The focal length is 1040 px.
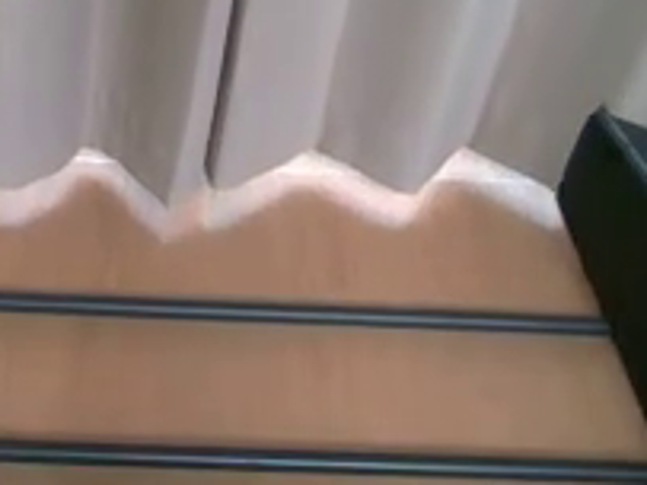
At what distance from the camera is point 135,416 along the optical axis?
96.4cm

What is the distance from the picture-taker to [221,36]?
983 millimetres

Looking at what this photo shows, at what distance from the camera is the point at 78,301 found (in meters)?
1.04

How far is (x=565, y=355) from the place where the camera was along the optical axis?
1120 mm

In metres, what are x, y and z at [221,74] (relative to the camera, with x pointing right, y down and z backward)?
(-0.102, -0.167, -1.040)

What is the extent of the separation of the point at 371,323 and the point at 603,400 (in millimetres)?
230

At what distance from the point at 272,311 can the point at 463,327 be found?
7.66 inches

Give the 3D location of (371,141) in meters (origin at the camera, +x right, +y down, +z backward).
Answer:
(0.048, -0.110, -1.162)

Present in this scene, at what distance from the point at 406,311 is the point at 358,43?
277 millimetres

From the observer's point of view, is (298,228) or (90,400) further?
(298,228)

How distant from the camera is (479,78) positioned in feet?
3.77

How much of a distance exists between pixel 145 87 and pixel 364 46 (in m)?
0.23

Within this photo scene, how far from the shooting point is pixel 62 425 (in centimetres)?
93.9

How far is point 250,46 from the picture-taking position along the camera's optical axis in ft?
3.31

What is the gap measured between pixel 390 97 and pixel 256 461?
403 mm

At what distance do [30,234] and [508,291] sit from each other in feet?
1.68

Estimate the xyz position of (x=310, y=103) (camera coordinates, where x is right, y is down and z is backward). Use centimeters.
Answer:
(-1.6, -14.8, -113.0)

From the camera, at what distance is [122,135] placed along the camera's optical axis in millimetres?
1108

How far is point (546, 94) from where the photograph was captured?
3.851 feet
